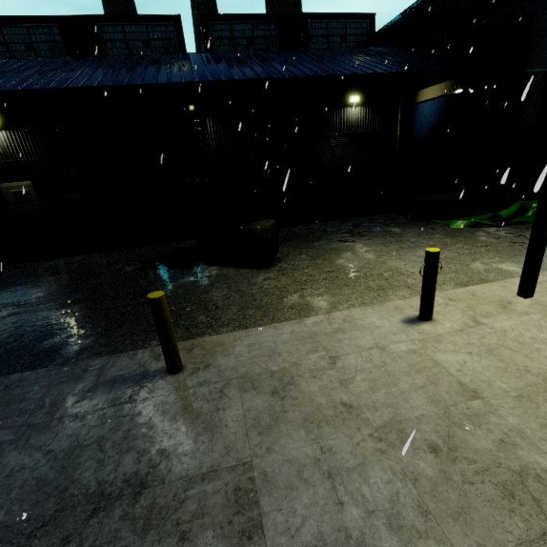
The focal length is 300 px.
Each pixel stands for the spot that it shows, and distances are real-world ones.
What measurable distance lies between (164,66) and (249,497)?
51.7ft

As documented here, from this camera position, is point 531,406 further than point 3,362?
No

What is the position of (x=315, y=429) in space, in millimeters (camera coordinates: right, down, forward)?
(449, 1658, 3151)

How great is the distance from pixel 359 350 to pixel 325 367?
64 cm

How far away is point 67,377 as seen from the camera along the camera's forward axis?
442cm

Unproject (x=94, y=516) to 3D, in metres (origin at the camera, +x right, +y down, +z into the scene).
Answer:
(-1.52, 2.08, 2.53)

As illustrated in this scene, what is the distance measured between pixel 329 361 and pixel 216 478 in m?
2.06

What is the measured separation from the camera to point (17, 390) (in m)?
4.26

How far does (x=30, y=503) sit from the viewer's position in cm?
269

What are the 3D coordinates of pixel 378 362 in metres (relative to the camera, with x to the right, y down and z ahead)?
(1.43, 1.22, 4.08)

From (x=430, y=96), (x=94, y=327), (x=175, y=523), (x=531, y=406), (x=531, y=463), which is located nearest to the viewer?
(x=175, y=523)

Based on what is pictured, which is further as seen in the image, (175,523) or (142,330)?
(142,330)

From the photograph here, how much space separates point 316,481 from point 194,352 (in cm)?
272

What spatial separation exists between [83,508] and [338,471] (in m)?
2.27

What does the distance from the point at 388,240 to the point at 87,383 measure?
29.8 feet

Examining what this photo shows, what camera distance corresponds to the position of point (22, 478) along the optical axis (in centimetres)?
294

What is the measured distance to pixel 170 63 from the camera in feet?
45.3

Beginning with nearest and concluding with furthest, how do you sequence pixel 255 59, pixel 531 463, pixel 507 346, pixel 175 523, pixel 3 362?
pixel 175 523
pixel 531 463
pixel 507 346
pixel 3 362
pixel 255 59

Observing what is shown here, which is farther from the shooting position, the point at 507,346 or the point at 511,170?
the point at 511,170

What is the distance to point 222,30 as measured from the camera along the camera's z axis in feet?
61.0

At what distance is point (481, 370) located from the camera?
375 cm

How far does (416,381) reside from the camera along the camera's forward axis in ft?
12.0

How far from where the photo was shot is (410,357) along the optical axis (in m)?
4.11
